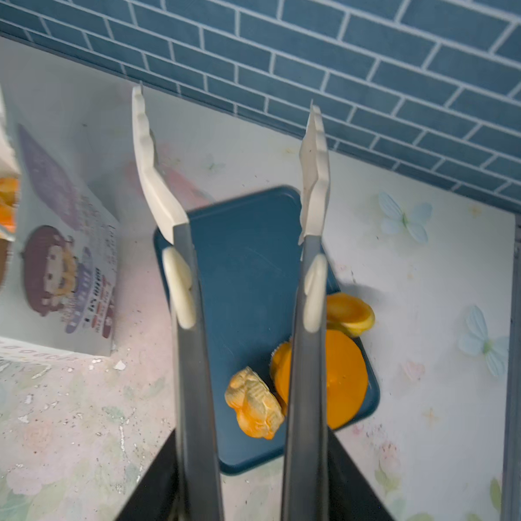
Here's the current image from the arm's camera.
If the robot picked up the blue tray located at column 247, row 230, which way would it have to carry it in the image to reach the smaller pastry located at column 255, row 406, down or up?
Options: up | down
down

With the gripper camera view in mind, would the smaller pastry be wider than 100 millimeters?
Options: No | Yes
No

